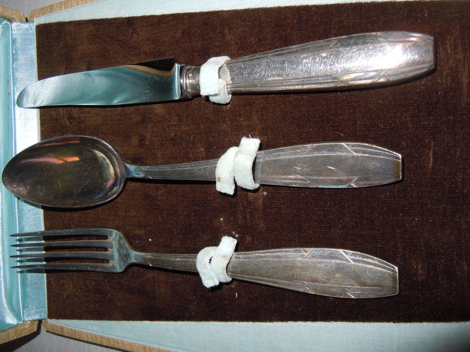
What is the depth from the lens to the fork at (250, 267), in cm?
17.4
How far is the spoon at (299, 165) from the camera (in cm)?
17.2
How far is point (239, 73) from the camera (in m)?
0.163
